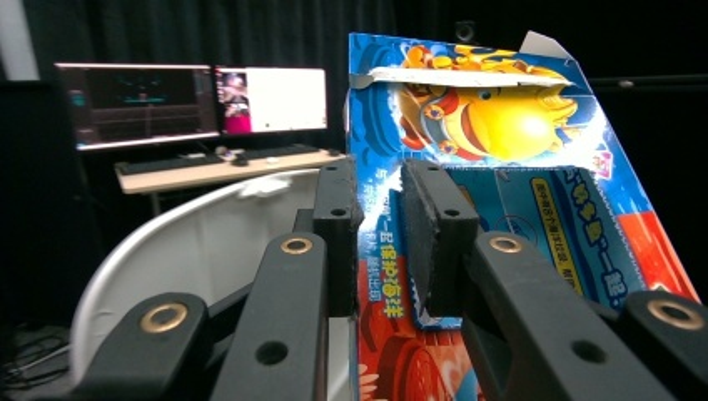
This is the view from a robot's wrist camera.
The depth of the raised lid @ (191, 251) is 0.141 metres.
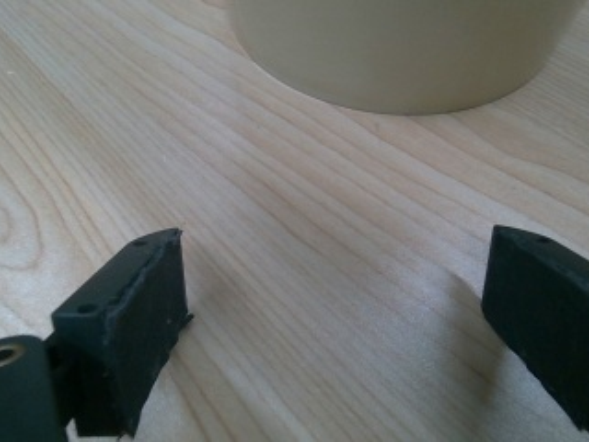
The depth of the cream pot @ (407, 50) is 0.113 metres.
